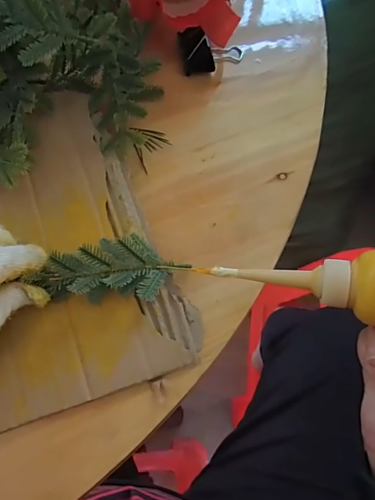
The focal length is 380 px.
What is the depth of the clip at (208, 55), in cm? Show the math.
Opposite edges: (179, 52), (243, 52)
True size ~ 6.2 cm
Size in the image = 243 - 179 = 64 px
Distance from the camera = focal length * true size / size in the image = 380 * 6.2 / 64 = 36.8 cm
